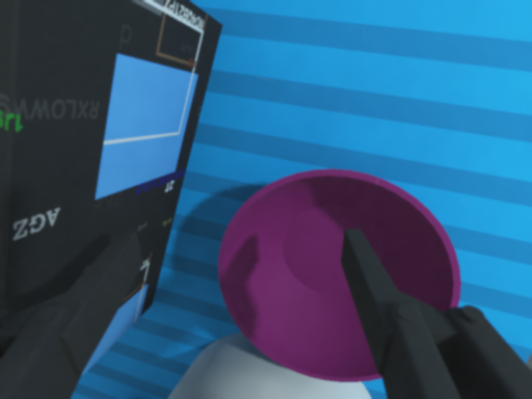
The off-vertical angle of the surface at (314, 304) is 43 deg.
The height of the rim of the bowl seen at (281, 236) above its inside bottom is 37 mm.
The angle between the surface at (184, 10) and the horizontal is 90 deg.
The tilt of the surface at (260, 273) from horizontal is 52 deg.
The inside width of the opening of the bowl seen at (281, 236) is 103 mm.
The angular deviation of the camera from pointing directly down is 21 deg.
